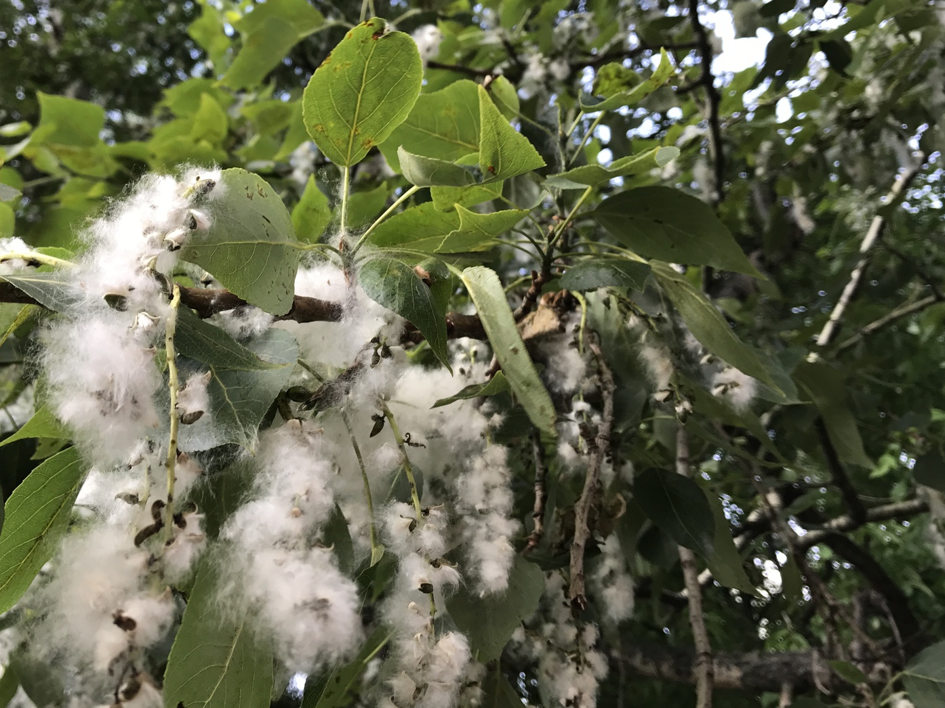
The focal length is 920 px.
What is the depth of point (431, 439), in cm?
34.6
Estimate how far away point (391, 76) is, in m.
0.30
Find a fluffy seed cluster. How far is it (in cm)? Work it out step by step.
Pixel: (121, 318)
Edges: (85, 452), (163, 177)
Span in the image = sqrt((163 - 85)^2 + (452 - 177)^2) = 286 px
True span: about 8.0 cm
Distance = focal length * true span / span in the image = 920 * 8.0 / 286 = 25.7 cm
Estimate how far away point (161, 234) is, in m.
0.26
